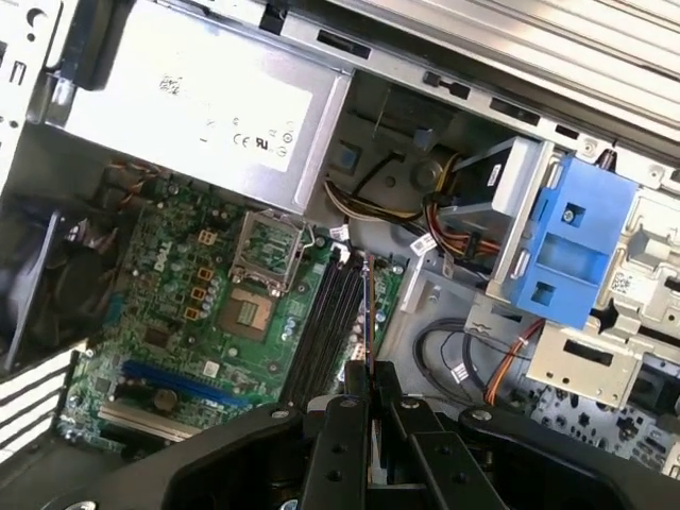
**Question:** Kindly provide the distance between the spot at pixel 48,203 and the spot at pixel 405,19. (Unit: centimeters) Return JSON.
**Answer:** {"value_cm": 21.0}

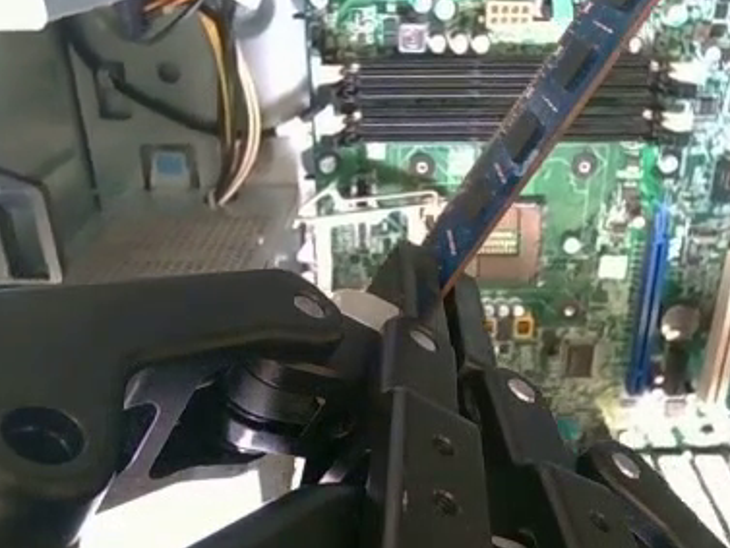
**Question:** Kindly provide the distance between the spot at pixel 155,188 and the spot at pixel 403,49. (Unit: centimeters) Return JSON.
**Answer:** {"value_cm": 13.7}

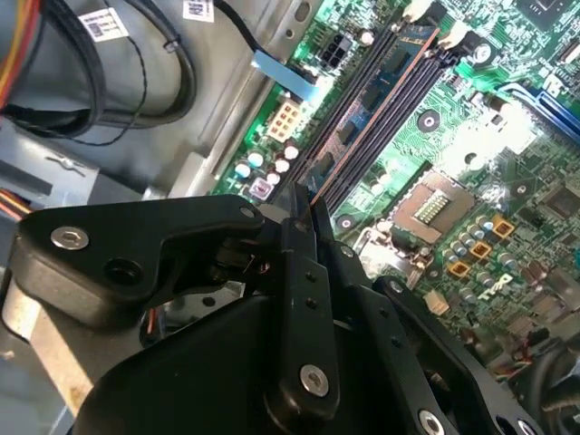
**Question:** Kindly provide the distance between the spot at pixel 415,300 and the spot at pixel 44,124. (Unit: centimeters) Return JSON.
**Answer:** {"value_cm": 18.5}

